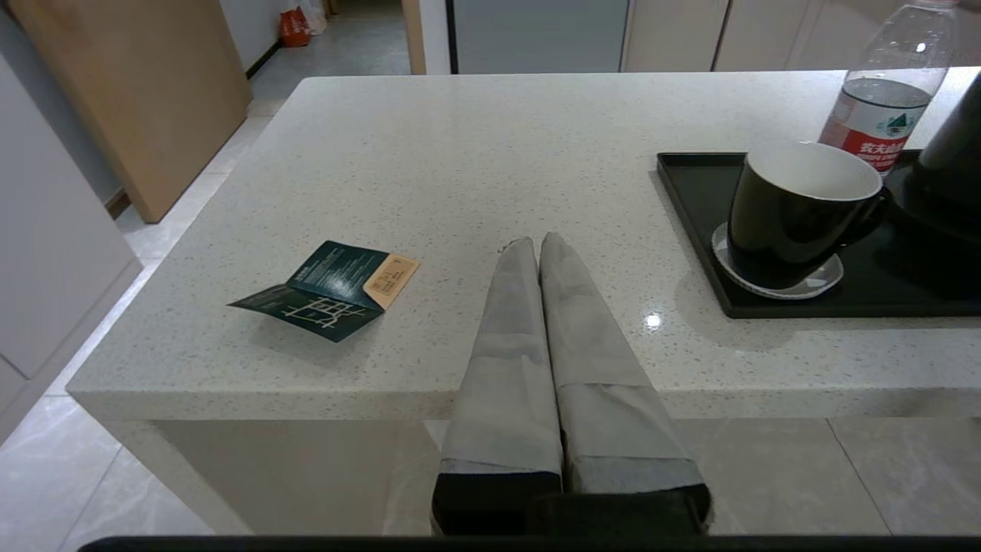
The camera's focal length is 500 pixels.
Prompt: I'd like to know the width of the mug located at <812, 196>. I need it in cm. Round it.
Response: It measures about 10 centimeters.

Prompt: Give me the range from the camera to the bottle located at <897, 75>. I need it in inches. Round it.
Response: 15 inches, roughly.

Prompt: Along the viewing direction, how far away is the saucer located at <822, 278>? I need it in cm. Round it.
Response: Its depth is about 40 centimeters.

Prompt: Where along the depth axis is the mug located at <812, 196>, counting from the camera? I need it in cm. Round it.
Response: 37 centimeters, roughly.

